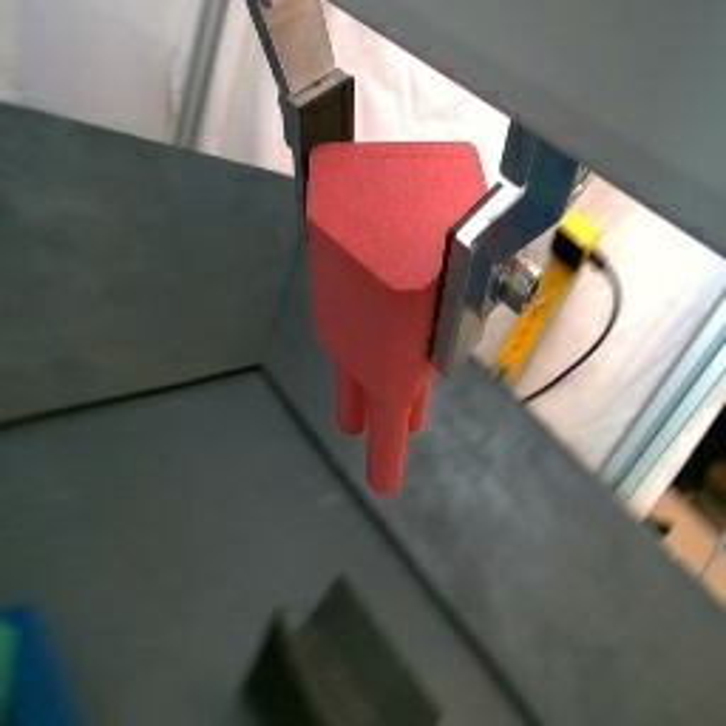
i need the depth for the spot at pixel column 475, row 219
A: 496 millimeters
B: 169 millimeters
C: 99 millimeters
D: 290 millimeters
C
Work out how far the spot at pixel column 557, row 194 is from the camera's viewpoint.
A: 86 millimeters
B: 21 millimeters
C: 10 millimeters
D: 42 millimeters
A
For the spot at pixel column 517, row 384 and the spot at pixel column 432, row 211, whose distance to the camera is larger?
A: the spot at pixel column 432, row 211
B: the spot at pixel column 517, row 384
B
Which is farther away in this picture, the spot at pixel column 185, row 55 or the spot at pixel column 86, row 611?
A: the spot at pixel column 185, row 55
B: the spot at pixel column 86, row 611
A
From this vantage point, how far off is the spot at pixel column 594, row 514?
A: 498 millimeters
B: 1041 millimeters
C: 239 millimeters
A
